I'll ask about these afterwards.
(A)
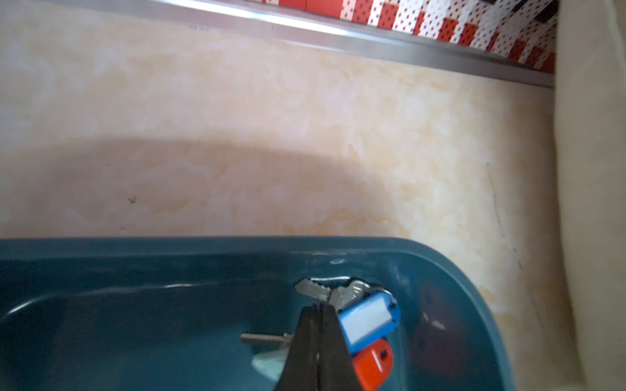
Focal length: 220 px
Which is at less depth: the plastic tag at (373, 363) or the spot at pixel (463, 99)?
plastic tag at (373, 363)
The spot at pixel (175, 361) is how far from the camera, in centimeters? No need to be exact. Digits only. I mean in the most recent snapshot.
11
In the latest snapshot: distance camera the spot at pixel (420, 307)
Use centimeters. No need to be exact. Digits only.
13
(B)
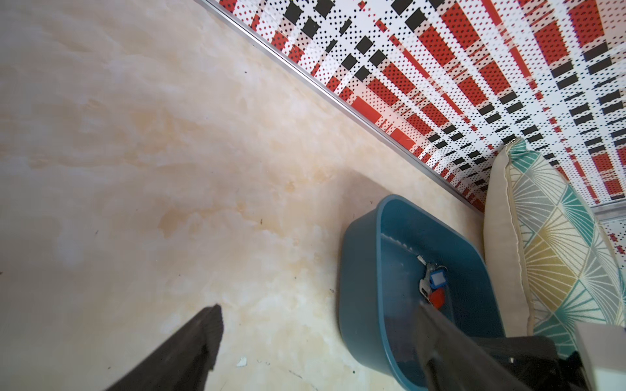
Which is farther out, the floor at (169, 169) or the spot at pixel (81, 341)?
floor at (169, 169)
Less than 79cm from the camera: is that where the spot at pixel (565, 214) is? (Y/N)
Y.
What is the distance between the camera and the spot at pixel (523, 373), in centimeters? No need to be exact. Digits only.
20
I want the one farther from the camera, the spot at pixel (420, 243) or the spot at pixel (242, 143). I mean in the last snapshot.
spot at pixel (420, 243)
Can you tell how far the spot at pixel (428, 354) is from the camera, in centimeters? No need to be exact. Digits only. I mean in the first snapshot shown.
13
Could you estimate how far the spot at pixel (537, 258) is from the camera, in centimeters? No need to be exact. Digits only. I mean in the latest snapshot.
36
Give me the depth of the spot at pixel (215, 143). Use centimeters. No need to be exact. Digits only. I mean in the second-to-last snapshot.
15
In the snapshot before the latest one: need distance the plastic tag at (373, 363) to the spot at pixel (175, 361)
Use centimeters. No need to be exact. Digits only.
11
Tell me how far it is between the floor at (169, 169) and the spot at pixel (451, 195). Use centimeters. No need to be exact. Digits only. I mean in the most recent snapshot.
55
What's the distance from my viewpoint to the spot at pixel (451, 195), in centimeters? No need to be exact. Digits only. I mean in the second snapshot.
52
